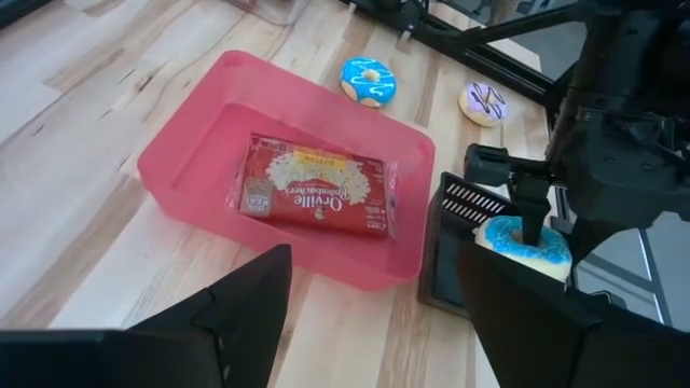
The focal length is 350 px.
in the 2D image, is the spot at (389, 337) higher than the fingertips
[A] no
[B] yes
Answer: [A]
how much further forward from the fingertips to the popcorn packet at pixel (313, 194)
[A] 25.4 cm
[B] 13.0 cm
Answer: [A]
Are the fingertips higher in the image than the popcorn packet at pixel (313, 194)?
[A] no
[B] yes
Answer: [A]
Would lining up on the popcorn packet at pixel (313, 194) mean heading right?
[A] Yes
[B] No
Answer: [B]
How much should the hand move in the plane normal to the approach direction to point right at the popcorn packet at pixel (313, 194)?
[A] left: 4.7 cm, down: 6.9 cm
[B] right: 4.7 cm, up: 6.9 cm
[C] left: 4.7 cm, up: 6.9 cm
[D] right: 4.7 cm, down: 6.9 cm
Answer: [A]
